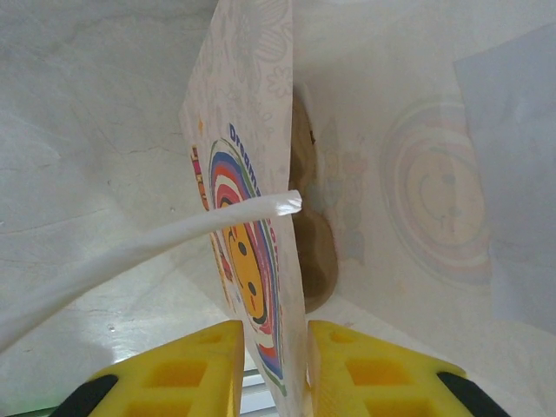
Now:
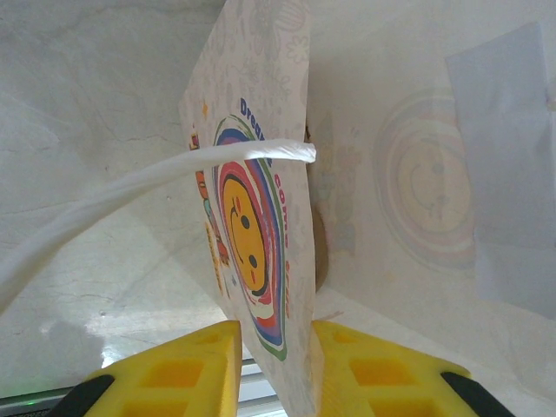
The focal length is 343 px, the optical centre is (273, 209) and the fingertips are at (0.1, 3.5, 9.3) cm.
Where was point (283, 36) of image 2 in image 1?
[263, 68]
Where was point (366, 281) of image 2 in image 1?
[376, 291]
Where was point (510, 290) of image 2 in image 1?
[529, 310]
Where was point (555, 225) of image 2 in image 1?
out of view
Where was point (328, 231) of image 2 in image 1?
[337, 238]
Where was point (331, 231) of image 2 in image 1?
[339, 238]
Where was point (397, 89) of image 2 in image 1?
[403, 94]
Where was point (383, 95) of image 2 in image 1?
[388, 100]
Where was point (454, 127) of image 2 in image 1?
[465, 136]
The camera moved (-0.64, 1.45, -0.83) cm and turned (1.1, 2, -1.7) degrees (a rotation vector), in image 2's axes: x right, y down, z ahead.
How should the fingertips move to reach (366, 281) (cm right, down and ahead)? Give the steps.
Match in image 1: (376, 291)
Lens distortion: small
With the camera's turn undone = (376, 291) rotated by (-1.1, -2, 1.7) degrees = (361, 300)
Shift in y = 300 - 281 = 19 px
Pixels from centre = 300 - 209 = 91 px
Depth = (focal length * move down - pixels from centre * move ahead) / shift = (343 * 1.45 - 91 * (-0.83)) / 19 = (497.35 - (-75.53)) / 19 = 572.88 / 19 = 30.2 cm
Right of the camera = (x - centre x) * depth / focal length = (366 - 273) * 30.2 / 343 = 8.2 cm
Down from the camera = (y - centre y) * depth / focal length = (281 - 209) * 30.2 / 343 = 6.3 cm
From the fingertips = (right, down, depth) - fingertips = (8.2, 6.3, 30.2) - (0.1, 3.5, 9.3) = (8.1, 2.8, 20.9) cm
Would closing now pinch that exact spot? no
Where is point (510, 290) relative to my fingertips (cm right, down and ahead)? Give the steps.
Match in image 1: (529, 310)
Lens distortion: small
With the camera's turn undone = (529, 310) rotated by (-1.1, -2, 1.7) degrees = (509, 322)
Shift in y = 322 - 290 = 32 px
Pixels from centre = 322 - 209 = 113 px
Depth = (focal length * move down - pixels from centre * move ahead) / shift = (343 * 1.45 - 113 * (-0.83)) / 32 = (497.35 - (-93.79)) / 32 = 591.14 / 32 = 18.5 cm
Right of the camera ~ 13.0 cm
Down from the camera ~ 4.4 cm
From the fingertips = (right, down, depth) - fingertips = (13.0, 4.4, 18.5) - (0.1, 3.5, 9.3) = (12.9, 0.9, 9.2) cm
Would closing now pinch that exact spot? no
